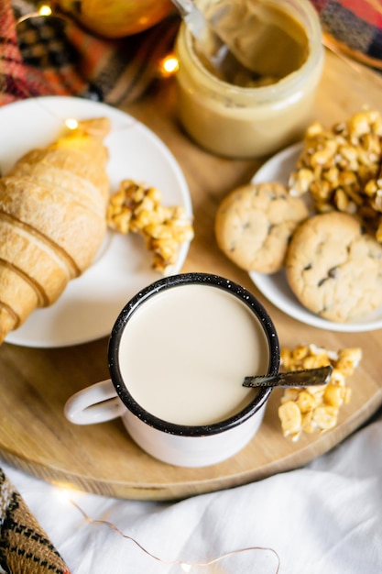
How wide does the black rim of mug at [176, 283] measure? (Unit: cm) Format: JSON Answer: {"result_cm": 8.4}
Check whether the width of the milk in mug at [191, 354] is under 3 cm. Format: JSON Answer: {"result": false}
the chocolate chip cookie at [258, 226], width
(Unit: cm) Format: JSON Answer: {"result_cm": 5.2}
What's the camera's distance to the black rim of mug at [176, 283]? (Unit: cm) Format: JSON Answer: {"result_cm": 55.9}
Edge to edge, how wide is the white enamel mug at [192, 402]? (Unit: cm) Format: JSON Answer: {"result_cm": 9.0}
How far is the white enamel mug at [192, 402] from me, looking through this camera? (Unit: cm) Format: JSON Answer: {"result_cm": 54.5}
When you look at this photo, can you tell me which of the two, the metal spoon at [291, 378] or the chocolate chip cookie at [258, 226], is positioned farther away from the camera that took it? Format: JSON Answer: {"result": "chocolate chip cookie"}
